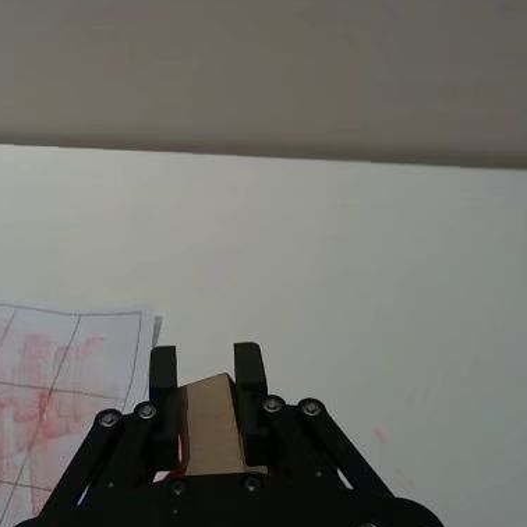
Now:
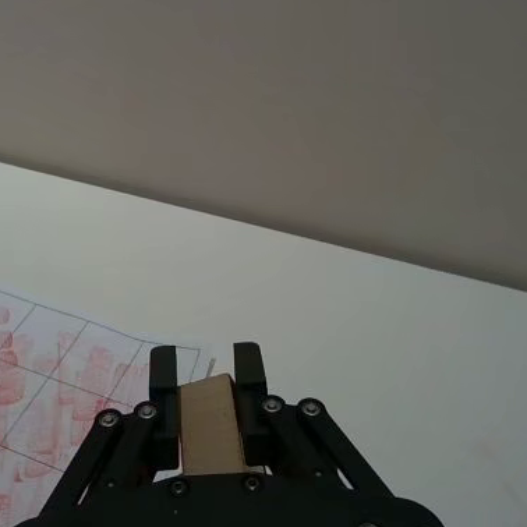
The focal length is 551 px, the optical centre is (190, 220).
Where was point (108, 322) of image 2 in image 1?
[39, 303]
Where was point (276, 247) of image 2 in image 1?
[214, 174]
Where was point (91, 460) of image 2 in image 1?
on the gripper
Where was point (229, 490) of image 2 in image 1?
on the gripper
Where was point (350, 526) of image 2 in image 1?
on the gripper
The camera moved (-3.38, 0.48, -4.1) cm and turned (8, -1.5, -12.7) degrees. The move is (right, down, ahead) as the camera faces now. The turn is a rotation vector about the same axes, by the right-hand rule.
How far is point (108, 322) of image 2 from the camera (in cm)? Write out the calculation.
Same point in image 1: (39, 303)
Lens distortion: small
Without the rotation = (39, 303) rotated by (-8, 1.5, 12.7) degrees = (27, 347)
Parallax in x = 27 − 108 = -81 px
Pixels from centre = 27 − 190 = -163 px
Depth = (focal length × move right − pixels from centre × move ahead) / parallax = (551 × (-3.38) − (-163) × (-4.1)) / (-81) = (-1862.38 − 668.3) / (-81) = -2530.68 / (-81) = 31.2 cm
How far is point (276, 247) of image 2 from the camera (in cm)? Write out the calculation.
Same point in image 1: (214, 174)
Lens distortion: small
Without the rotation = (214, 174) rotated by (-8, 1.5, 12.7) degrees = (229, 258)
Parallax in x = 229 − 276 = -47 px
Pixels from centre = 229 − 190 = 39 px
Depth = (focal length × move right − pixels from centre × move ahead) / parallax = (551 × (-3.38) − 39 × (-4.1)) / (-47) = (-1862.38 − (-159.9)) / (-47) = -1702.48 / (-47) = 36.2 cm
